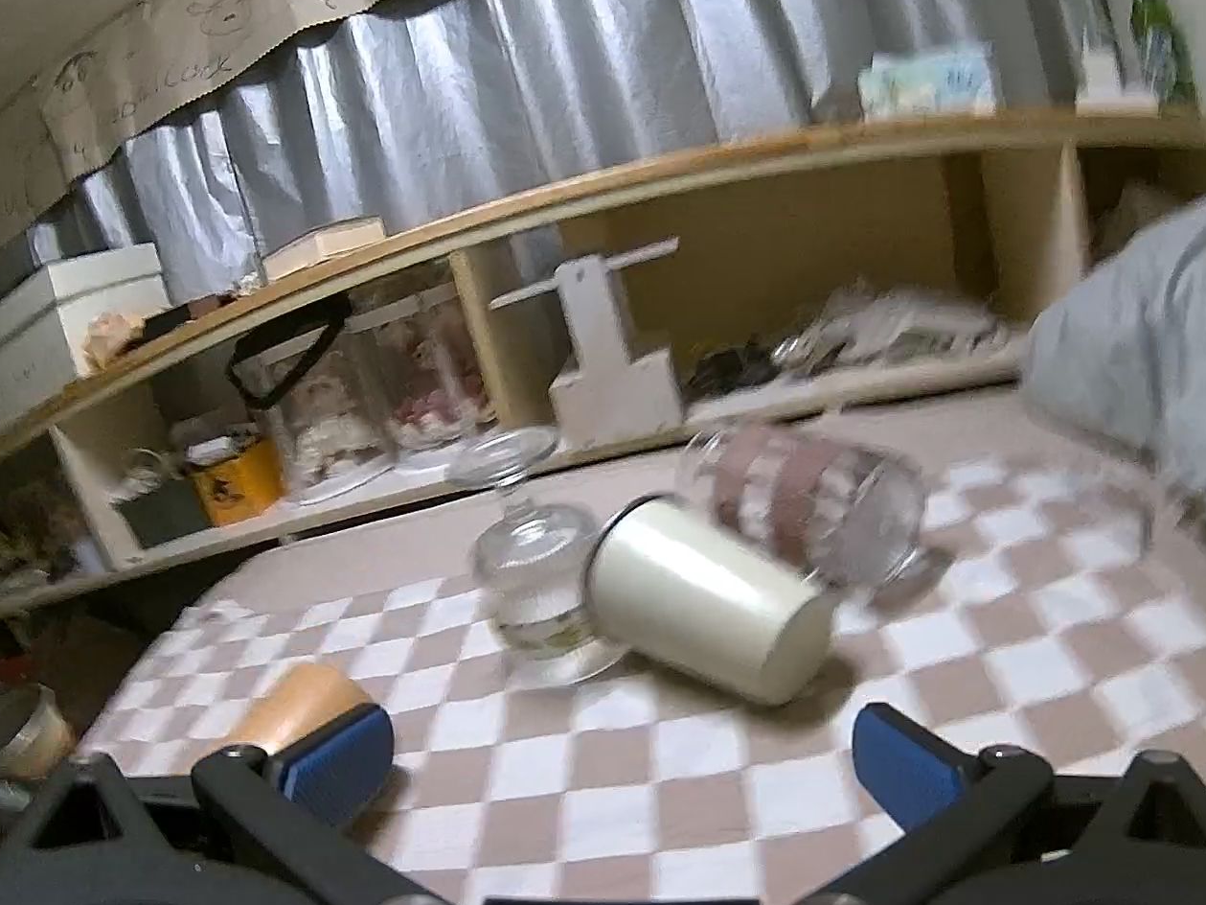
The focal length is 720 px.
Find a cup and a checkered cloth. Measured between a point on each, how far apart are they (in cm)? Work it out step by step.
Cup: pixel (673, 587), depth ≈ 33.0 cm
Checkered cloth: pixel (625, 786), depth ≈ 30.4 cm
Offset in the image plane ≈ 9.0 cm
Depth offset = 33.0 - 30.4 = 2.6 cm
Straight-line distance = sqrt(offset in the image plane^2 + depth offset^2) = sqrt(9.0^2 + 2.6^2) = 9.4 cm
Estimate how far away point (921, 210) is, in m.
0.89
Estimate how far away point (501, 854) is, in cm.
28.4
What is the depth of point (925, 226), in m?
0.90
